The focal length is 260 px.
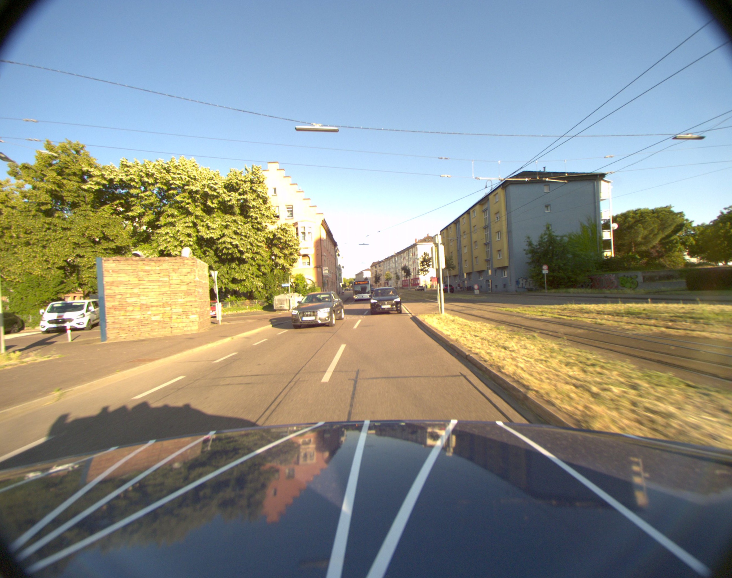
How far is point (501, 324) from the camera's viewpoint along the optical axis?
9816mm

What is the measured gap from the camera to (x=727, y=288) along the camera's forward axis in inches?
704

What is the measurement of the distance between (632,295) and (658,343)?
779 inches

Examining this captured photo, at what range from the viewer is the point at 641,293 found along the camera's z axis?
65.5 feet

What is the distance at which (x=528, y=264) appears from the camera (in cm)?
3525

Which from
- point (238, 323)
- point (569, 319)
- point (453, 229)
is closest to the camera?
point (569, 319)

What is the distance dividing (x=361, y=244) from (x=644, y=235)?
38.4m

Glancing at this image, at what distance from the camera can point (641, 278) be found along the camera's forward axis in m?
25.4

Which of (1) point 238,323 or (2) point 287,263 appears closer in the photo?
(1) point 238,323

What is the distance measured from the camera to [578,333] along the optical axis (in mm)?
7616

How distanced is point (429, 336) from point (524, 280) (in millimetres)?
33386

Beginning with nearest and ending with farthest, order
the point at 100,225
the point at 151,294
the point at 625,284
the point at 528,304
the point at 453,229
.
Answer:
the point at 151,294 < the point at 528,304 < the point at 100,225 < the point at 625,284 < the point at 453,229

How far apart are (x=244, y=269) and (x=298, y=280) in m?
6.22

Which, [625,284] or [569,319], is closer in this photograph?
[569,319]

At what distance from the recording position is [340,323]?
1308 centimetres

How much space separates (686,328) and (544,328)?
145 inches

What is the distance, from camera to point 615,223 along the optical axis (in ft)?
117

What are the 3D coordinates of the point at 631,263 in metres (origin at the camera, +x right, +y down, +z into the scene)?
(38.60, -4.21, 37.61)

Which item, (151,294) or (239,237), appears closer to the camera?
(151,294)

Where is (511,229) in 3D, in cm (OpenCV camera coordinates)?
(1993, -871, 3568)

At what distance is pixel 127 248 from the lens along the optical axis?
2429 centimetres

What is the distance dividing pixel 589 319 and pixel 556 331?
318 cm

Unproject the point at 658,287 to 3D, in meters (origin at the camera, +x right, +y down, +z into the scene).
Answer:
(26.96, -0.42, 23.76)
